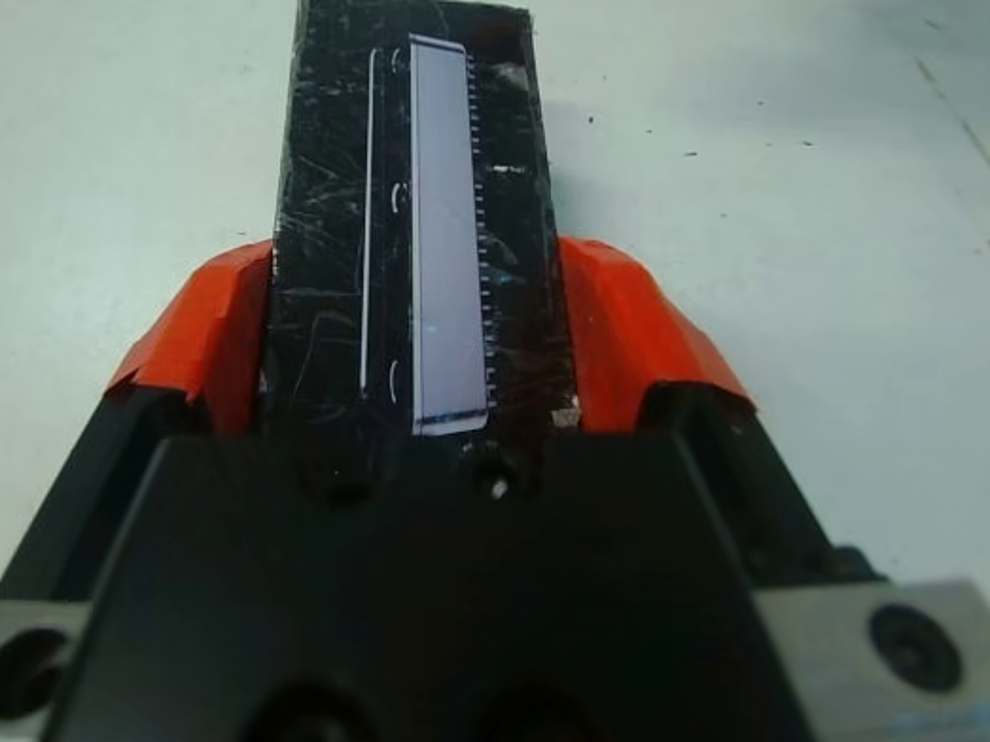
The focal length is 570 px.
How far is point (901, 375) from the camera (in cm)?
14.8
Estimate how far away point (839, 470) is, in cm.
13.5
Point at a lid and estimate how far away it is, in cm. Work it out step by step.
Position in the image: (417, 192)
Endpoints: (279, 208), (554, 231)
Apparent size = √((554 - 279)² + (231 - 208)²) = 276 px
Physical size ≈ 5.6 cm
Depth = focal length · physical size / apparent size = 570 · 5.6 / 276 = 11.6 cm
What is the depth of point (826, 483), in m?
0.13
